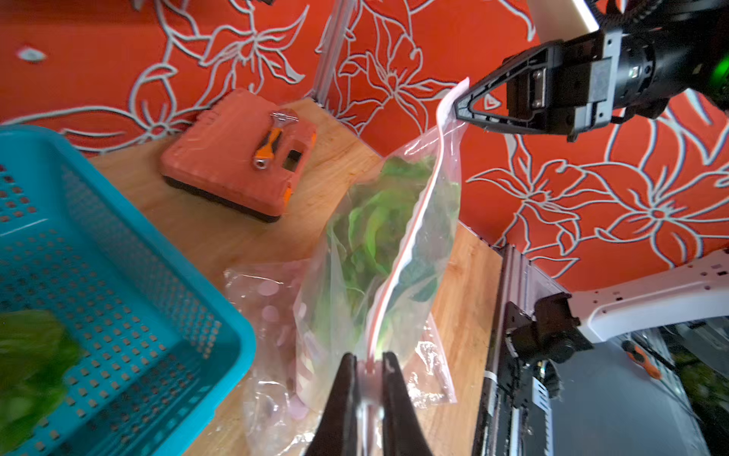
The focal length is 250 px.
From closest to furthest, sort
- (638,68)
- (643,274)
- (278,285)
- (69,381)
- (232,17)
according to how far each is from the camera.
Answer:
(638,68), (69,381), (278,285), (232,17), (643,274)

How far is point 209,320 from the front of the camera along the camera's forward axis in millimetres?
265

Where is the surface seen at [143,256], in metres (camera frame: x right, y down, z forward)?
(-0.244, 0.036, 0.276)

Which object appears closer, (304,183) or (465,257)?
(304,183)

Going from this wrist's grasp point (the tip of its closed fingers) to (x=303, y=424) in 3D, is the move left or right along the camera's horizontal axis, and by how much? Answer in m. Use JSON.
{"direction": "left", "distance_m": 0.079}

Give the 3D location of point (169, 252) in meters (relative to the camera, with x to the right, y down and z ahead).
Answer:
(-0.205, 0.031, 0.262)

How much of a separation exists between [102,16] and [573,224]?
0.952m

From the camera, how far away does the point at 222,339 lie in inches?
10.39

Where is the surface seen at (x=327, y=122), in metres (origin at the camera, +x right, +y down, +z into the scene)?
(-0.117, -0.261, 0.727)

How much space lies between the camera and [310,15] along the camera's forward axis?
0.606m

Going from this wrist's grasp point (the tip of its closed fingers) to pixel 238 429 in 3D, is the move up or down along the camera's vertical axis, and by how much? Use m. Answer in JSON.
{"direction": "down", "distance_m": 0.167}

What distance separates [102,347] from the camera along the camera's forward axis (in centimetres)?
27.4

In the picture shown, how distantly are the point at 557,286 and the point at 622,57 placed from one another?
69.3 centimetres

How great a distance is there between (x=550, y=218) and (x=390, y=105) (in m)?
0.517

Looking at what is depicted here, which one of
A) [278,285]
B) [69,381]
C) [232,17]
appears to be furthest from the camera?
[232,17]

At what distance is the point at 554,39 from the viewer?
0.776ft

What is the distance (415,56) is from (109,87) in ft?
1.981

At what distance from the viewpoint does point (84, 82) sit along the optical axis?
0.350m

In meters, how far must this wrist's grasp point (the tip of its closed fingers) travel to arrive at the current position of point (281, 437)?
0.290

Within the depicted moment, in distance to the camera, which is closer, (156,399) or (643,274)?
(156,399)

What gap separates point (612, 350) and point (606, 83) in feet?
2.527

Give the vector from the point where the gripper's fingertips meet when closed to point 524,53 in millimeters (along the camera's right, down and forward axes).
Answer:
(139, -190, 133)

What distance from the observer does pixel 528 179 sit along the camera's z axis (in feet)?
2.128

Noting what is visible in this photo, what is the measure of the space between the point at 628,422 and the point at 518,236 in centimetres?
42.5

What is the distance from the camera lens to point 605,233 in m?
0.622

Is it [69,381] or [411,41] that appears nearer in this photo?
[69,381]

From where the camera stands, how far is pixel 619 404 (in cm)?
56.3
